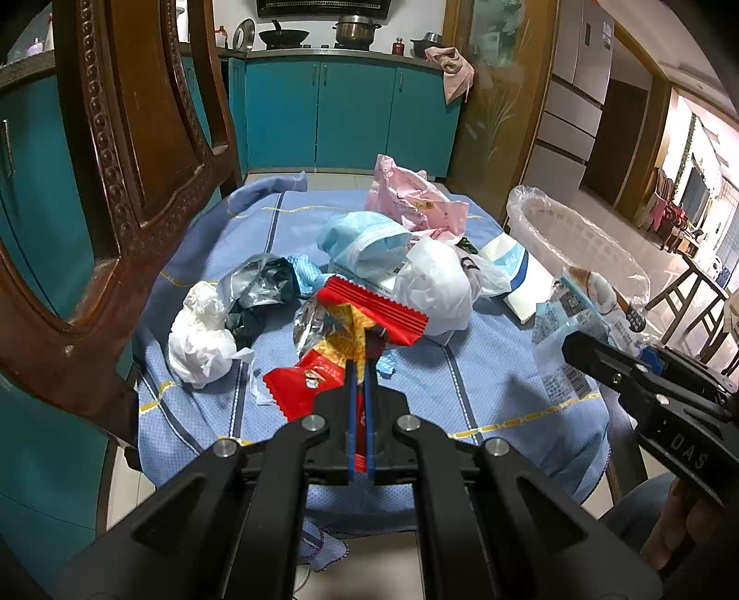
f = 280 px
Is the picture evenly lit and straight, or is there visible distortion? It is fairly well lit, but the wide-angle lens visibly bends the scene and darkens the corners.
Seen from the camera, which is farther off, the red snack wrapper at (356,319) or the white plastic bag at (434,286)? white plastic bag
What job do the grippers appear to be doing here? They seem to be picking up bits of rubbish from a cloth-covered surface, probably to put them in a bin.
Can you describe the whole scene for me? A gripper reaches over a blue cloth scattered with wrappers, crumpled white material and plastic bags, while a second gripper comes in from the right. A carved wooden chair back stands on the left, and a lined bin sits on the right. Behind them is a kitchen with teal cupboards and pots on the counter.
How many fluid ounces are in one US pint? 16 US fluid ounces
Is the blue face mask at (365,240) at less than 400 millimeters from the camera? yes
